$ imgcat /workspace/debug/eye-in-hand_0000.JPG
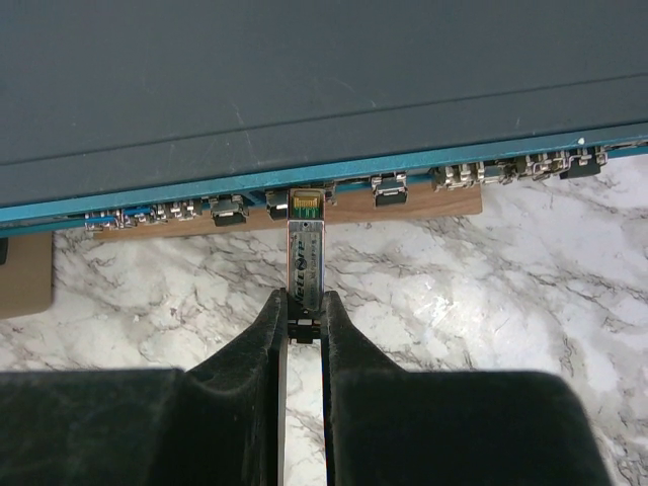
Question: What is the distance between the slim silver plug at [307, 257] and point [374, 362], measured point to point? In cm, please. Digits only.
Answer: 7.1

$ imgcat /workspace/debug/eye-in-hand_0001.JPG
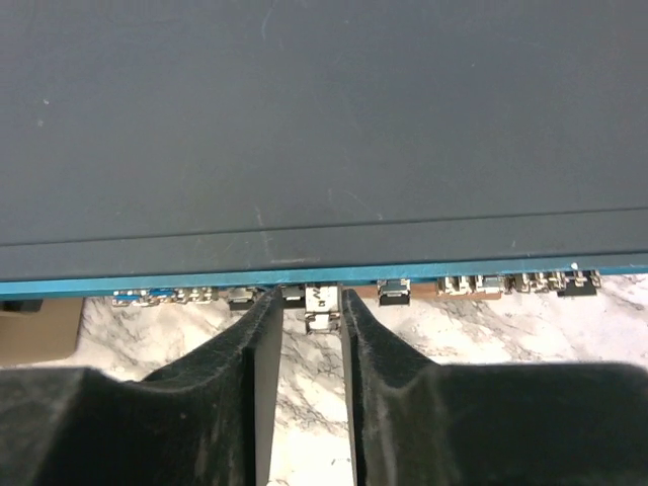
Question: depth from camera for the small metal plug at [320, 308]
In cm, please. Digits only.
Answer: 15.4

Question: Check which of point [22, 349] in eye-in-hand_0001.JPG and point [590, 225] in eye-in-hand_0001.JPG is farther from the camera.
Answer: point [22, 349] in eye-in-hand_0001.JPG

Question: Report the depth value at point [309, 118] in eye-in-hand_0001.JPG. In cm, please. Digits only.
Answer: 16.1

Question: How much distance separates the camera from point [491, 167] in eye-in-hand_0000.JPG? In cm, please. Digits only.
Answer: 15.1

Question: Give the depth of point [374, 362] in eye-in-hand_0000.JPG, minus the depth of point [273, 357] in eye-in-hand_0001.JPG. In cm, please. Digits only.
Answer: -3.9

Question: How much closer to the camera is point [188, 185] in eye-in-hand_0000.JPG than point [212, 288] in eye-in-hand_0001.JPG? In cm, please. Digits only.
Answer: 2.3

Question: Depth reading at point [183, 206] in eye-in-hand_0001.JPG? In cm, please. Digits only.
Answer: 15.9

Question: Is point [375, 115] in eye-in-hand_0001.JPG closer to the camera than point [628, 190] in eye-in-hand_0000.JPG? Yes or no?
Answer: Yes

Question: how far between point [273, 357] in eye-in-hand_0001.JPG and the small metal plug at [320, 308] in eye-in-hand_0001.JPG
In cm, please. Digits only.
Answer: 3.8

